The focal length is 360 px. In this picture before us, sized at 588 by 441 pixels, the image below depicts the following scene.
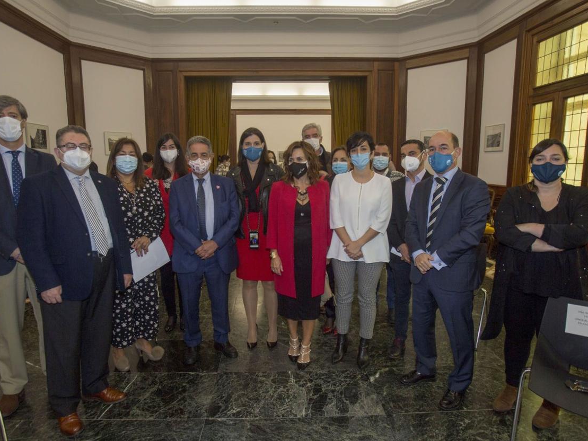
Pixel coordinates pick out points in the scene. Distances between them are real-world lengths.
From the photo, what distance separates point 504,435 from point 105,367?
2.36 m

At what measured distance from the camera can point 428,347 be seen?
2451 millimetres

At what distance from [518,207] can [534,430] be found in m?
1.26

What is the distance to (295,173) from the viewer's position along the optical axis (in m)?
2.57

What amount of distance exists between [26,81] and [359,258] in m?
5.56

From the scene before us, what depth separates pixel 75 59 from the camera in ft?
20.6

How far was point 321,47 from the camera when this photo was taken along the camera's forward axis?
7485mm

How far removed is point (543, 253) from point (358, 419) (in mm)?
1421

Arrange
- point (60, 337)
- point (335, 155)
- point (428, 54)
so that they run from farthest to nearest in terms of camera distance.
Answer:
point (428, 54) → point (335, 155) → point (60, 337)

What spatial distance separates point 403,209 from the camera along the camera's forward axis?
2.85 m

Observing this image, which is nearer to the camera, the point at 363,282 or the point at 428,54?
the point at 363,282

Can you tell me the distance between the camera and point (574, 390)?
1.64 meters

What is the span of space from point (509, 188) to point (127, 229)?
8.18ft

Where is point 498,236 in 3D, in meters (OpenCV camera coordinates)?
(1.22, 0.09, 2.21)

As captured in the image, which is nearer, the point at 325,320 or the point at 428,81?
the point at 325,320

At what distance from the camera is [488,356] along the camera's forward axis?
2.90m

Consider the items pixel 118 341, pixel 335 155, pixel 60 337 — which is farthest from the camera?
pixel 335 155

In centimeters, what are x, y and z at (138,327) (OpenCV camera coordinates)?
(-114, 78, 259)

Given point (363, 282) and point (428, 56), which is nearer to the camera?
point (363, 282)

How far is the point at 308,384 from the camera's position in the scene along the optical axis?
250cm

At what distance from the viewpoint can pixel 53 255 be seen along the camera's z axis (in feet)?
6.23

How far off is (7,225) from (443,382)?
116 inches

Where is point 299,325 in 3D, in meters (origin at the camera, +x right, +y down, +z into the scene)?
(0.05, 1.02, 3.53)
